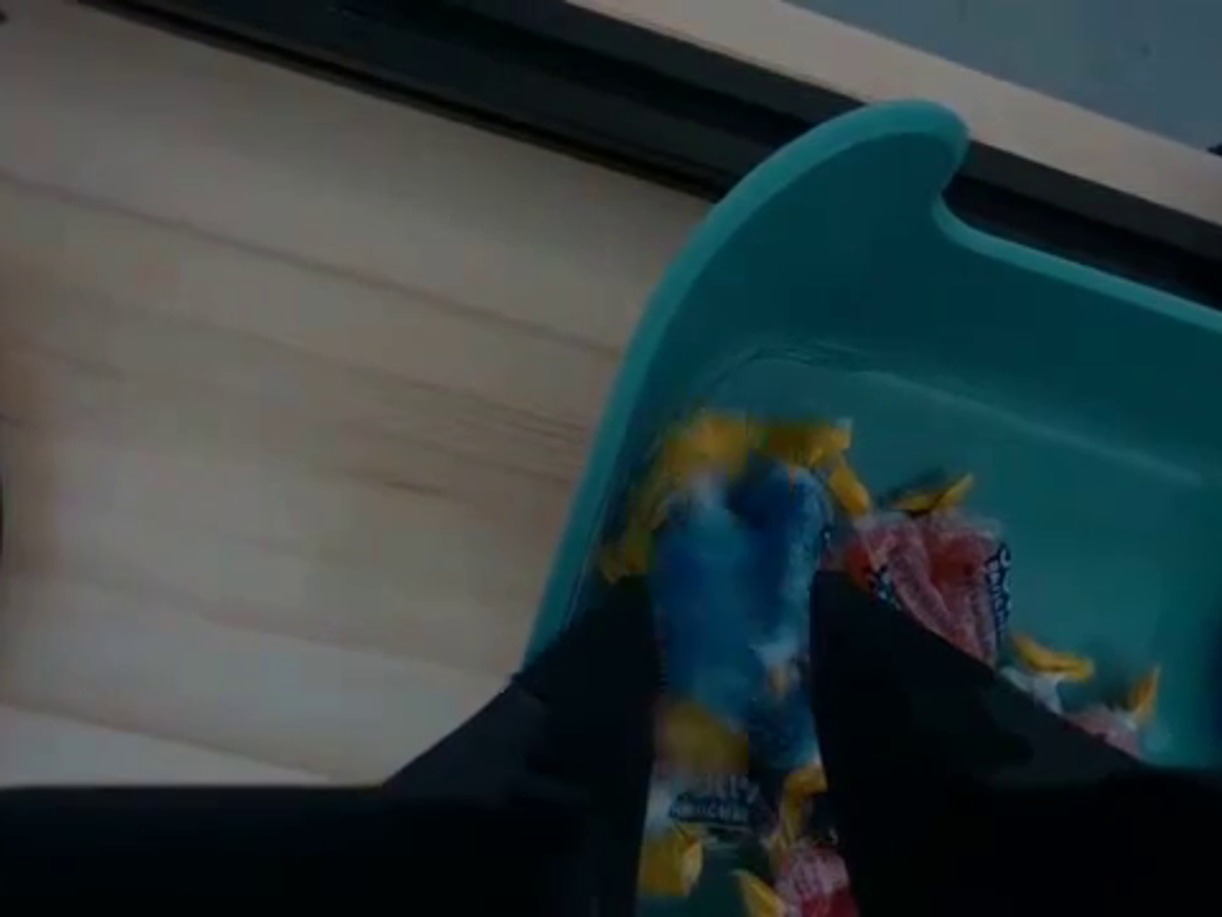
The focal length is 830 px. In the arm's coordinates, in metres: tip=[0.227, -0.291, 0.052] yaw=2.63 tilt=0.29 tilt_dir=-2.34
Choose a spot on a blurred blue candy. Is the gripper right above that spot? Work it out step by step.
Blurred blue candy: at (709, 574)
Where the gripper would land: (680, 556)
Offset right in the picture ≈ 0.005 m
Offset up in the picture ≈ -0.003 m
Picture right, in the arm's axes = (cos(yaw), sin(yaw)) = (cos(2.63), sin(2.63)) = (-0.872, 0.490)
Picture up, in the arm's axes = (-sin(yaw), cos(yaw)) = (-0.490, -0.872)
Move = offset right · picture right + offset up · picture up = 0.005 · (-0.872, 0.490) + (-0.003) · (-0.490, -0.872) = (-0.003, 0.005) m
Target = tip + move = (0.227, -0.291) + (-0.003, 0.005) = (0.224, -0.286) m
Length of the move = √((-0.003)² + 0.005²) = 0.006 m
Lined up (within 0.02 m)? 0.006 < 0.02, so yes
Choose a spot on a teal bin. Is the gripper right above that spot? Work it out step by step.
Teal bin: at (831, 205)
Where the gripper would land: (680, 556)
Offset right in the picture ≈ 0.014 m
Offset up in the picture ≈ 0.050 m
Picture right, in the arm's axes = (cos(yaw), sin(yaw)) = (cos(2.63), sin(2.63)) = (-0.872, 0.490)
Picture up, in the arm's axes = (-sin(yaw), cos(yaw)) = (-0.490, -0.872)
Move = offset right · picture right + offset up · picture up = 0.014 · (-0.872, 0.490) + 0.050 · (-0.490, -0.872) = (-0.037, -0.037) m
Target = tip + move = (0.227, -0.291) + (-0.037, -0.037) = (0.190, -0.328) m
Length of the move = √((-0.037)² + (-0.037)²) = 0.052 m
Lined up (within 0.02 m)? 0.052 ≥ 0.02, so no
